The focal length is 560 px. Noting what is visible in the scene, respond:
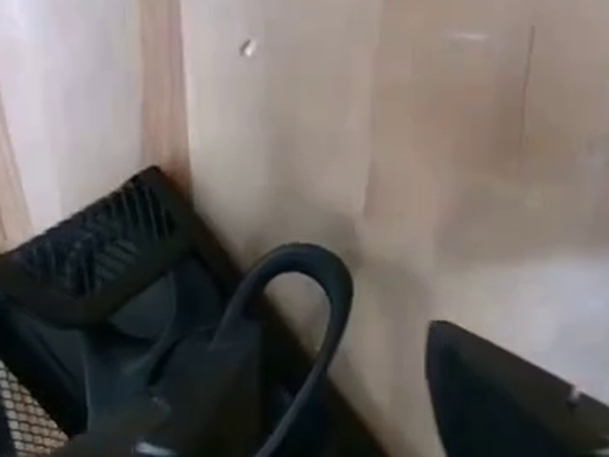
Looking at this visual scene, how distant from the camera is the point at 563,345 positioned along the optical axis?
0.12 metres

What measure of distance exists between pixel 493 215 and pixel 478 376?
4.6 centimetres

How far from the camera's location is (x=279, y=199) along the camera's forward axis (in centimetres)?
13.4

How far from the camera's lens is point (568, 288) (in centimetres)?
11.7

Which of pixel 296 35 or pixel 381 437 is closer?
pixel 296 35

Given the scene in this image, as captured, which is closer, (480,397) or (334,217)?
(480,397)

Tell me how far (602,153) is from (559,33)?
0.02 metres

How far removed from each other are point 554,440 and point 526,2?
0.07 m

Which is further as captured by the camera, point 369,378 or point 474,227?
point 369,378

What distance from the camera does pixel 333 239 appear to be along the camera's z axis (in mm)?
133

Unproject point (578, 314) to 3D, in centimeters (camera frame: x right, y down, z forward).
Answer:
(5.9, 1.8, 11.9)

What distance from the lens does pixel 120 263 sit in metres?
0.14

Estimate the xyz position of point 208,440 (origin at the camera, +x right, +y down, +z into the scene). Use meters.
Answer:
(-0.011, 0.024, 0.062)

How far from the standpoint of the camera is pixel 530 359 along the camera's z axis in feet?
0.42

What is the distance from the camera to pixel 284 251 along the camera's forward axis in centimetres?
13.4

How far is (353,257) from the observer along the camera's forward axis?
13.3 cm

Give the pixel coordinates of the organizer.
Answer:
[42,343]
